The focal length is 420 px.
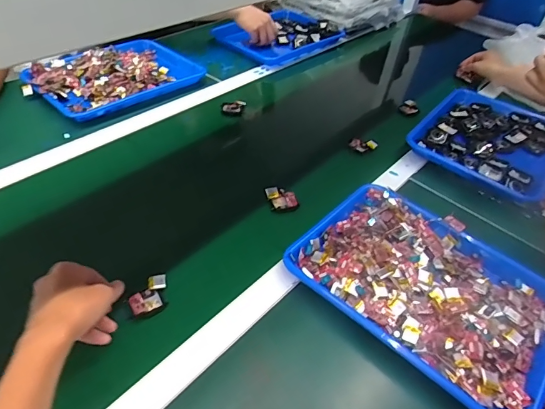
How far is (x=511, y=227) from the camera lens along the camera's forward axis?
68.6 centimetres

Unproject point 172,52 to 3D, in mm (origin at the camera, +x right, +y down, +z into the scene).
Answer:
(-244, -372, 1016)

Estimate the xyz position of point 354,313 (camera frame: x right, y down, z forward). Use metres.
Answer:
(0.099, 0.132, 0.509)

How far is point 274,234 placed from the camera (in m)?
0.648

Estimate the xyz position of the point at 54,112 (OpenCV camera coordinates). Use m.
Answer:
(-0.415, -0.175, 0.786)

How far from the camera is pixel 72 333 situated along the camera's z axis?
0.360 meters

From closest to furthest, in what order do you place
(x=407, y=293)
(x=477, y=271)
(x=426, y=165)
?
(x=407, y=293) → (x=477, y=271) → (x=426, y=165)

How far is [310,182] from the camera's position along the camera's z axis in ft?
3.066

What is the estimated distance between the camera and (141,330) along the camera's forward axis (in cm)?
49.9

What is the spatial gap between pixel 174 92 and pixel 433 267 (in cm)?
62.4

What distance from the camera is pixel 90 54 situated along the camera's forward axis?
89.6 cm

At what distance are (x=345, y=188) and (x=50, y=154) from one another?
1.879ft

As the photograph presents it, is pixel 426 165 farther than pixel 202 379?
Yes

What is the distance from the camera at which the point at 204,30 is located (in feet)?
3.833

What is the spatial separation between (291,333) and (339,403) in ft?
0.301

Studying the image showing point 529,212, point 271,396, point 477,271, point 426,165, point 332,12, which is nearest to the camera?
point 271,396

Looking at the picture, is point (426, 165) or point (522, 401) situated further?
point (426, 165)

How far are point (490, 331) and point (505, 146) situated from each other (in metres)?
0.468

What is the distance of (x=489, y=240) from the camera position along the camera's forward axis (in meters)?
0.724

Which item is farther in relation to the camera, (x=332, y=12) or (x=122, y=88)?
(x=332, y=12)

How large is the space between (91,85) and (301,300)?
632 mm

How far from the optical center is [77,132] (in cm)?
76.2

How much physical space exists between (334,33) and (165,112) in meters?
0.594
